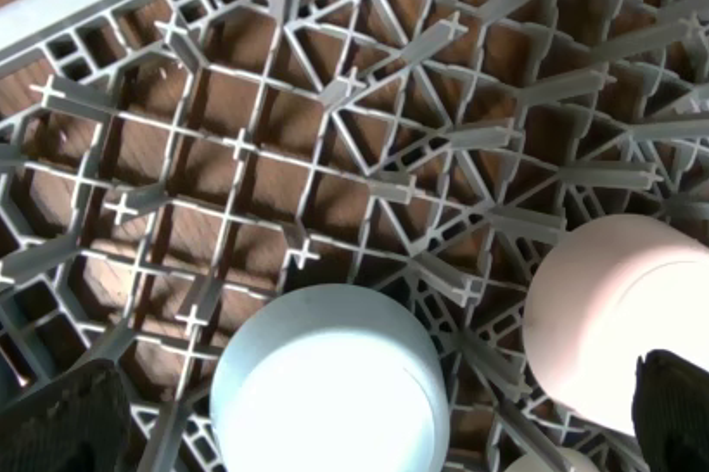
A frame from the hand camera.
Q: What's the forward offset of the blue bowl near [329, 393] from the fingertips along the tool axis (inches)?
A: Around 4in to go.
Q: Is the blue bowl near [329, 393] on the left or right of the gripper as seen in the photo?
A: Left, as far as I can tell.
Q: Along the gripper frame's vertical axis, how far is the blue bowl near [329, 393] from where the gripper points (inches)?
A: The gripper should go 5in down.
